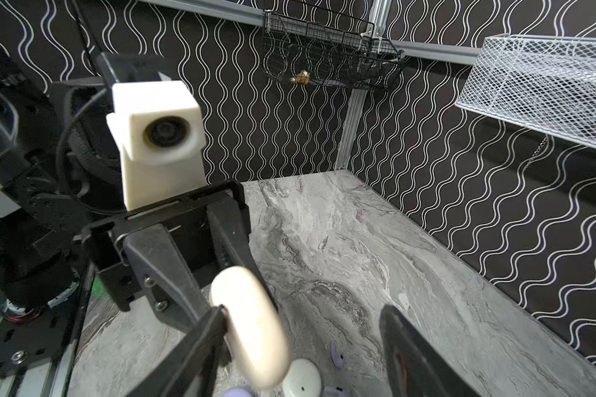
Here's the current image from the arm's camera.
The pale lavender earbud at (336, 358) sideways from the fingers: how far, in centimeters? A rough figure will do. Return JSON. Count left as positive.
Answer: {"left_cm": -5}
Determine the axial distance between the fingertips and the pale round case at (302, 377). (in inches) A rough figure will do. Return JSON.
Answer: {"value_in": 4}
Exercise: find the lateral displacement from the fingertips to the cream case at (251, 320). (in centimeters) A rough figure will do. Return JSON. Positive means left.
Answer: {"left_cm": 2}
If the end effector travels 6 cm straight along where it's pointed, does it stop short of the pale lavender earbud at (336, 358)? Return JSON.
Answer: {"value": true}
